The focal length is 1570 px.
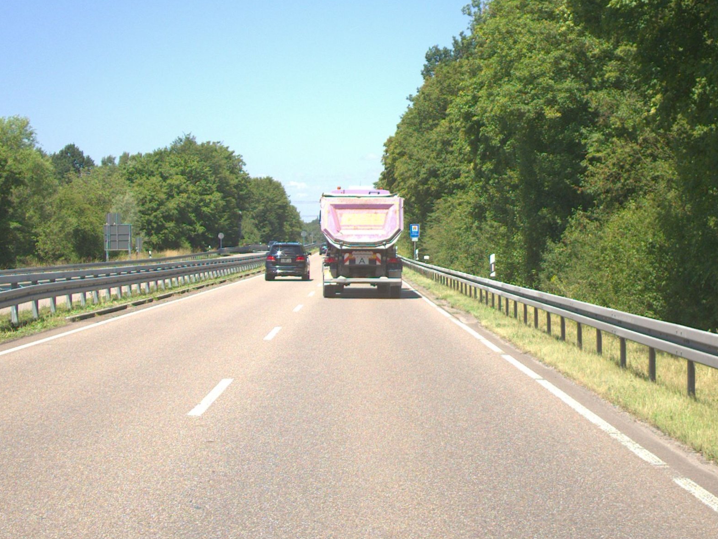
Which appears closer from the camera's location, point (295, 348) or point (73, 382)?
point (73, 382)

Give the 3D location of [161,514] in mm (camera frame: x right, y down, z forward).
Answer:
(-1162, 1426, 9242)

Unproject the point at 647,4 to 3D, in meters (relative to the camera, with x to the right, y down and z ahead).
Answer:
(4.43, -4.04, 24.10)

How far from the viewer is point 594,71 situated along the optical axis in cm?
5056

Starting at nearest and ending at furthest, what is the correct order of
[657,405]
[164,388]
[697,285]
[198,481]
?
[198,481], [657,405], [164,388], [697,285]

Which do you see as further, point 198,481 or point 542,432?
point 542,432

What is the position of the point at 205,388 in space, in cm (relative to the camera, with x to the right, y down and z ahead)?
(-170, 130, 1737)

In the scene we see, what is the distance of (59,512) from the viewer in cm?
924

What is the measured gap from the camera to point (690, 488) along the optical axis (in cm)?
1030

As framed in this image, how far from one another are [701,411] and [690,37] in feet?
42.0

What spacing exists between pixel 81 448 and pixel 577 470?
3.81 meters

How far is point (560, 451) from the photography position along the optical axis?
39.8 ft

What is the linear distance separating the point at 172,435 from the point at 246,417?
4.75 feet

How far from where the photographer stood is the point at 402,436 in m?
13.0

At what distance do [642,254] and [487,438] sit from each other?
22.1 metres

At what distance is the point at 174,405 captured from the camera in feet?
50.8

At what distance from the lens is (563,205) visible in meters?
49.5

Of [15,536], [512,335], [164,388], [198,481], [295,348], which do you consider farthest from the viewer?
[512,335]

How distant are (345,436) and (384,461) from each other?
156 centimetres

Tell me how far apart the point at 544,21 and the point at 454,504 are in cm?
4038

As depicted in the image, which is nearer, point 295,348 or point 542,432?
point 542,432

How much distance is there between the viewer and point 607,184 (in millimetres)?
47209

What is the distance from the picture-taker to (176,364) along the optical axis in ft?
67.4
